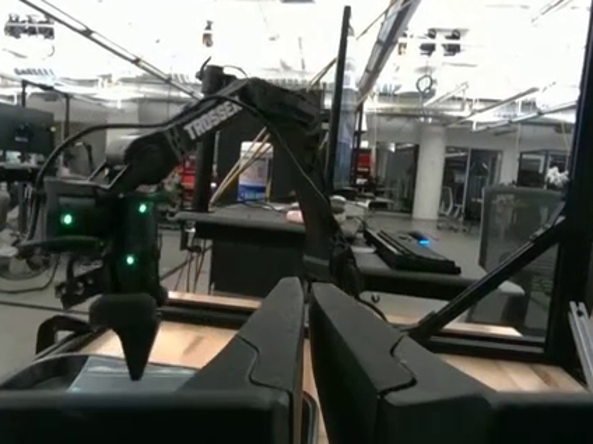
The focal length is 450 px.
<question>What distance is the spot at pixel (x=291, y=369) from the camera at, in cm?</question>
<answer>Depth: 6.4cm.</answer>
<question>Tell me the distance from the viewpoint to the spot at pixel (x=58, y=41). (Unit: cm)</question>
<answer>The depth is 488.2cm.</answer>
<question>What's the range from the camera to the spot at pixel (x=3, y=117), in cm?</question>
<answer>Close to 350.8cm.</answer>
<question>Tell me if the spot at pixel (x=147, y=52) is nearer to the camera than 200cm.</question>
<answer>No</answer>
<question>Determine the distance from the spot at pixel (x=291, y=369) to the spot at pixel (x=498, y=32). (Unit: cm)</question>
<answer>Straight line: 537.6cm.</answer>
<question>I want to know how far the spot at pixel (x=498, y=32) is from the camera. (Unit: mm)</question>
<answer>Depth: 4657mm.</answer>
